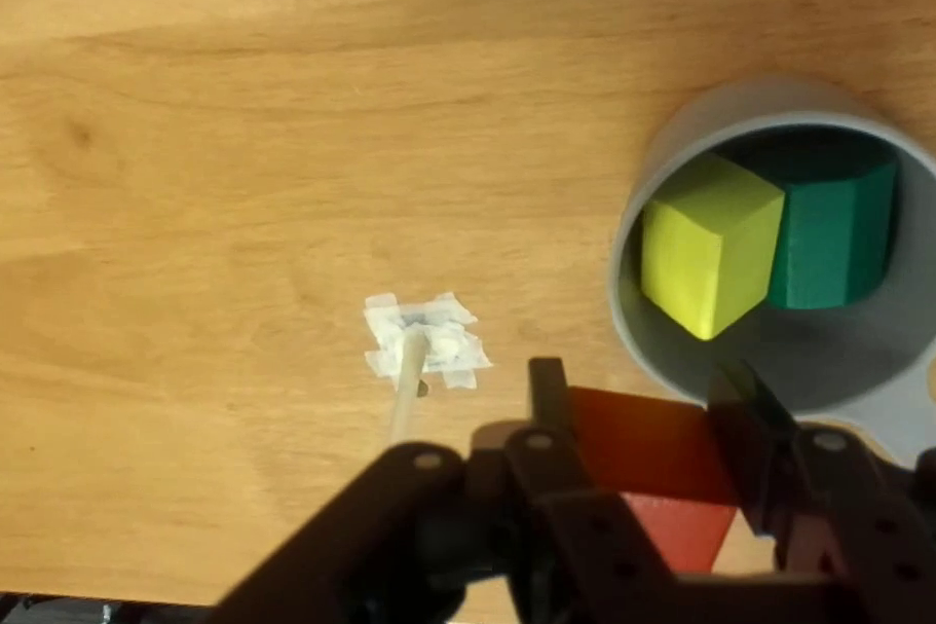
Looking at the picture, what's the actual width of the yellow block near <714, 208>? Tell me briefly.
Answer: From the image, the width of the yellow block near <714, 208> is estimated at 1.4 inches.
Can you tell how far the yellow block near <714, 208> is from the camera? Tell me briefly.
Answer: Along the camera's viewing axis, the yellow block near <714, 208> is 7.4 inches out.
